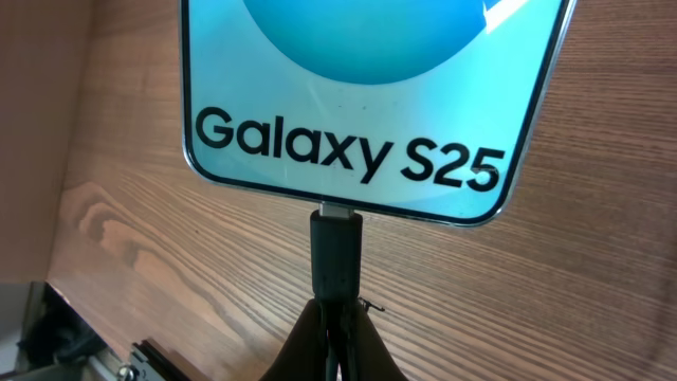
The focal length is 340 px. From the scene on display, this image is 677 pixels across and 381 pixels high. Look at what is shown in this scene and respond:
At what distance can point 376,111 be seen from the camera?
0.067 metres

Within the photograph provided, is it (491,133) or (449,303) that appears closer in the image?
(491,133)

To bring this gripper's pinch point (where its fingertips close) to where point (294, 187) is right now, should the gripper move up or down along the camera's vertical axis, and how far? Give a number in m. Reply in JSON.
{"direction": "up", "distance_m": 0.035}

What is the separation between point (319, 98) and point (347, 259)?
0.130 ft

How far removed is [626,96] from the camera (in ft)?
0.716

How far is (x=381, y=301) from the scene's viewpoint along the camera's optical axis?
299 mm

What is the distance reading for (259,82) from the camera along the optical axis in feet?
0.225

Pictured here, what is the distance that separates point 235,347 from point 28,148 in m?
0.607

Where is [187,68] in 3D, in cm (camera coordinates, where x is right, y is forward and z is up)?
(-3.0, 6.9, 2.5)

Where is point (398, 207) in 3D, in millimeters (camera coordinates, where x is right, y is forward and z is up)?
(14, 74, -4)

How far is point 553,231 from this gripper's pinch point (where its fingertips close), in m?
0.205

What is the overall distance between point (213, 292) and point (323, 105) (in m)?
0.408

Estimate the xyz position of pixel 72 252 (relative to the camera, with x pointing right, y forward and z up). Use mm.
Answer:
(-507, 656, -121)

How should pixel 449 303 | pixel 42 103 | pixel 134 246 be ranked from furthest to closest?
pixel 42 103 > pixel 134 246 > pixel 449 303

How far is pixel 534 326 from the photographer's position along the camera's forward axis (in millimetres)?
235

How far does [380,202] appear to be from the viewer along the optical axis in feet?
0.242

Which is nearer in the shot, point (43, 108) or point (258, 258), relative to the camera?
point (258, 258)

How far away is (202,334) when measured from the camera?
1.397ft

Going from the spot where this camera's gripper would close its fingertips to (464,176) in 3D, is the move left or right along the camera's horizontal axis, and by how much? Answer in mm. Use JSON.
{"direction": "right", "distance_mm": 26}

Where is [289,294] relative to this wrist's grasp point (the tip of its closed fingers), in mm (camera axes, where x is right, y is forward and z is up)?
(-47, 260, -74)

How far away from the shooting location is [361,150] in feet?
0.231

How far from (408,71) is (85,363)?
2632mm

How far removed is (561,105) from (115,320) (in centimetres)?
65.3

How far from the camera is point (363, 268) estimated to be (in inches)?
12.24

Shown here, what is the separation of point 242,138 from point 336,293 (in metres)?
0.045

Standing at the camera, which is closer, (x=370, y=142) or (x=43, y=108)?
(x=370, y=142)

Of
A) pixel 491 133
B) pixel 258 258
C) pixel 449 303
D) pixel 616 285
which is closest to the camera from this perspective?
pixel 491 133
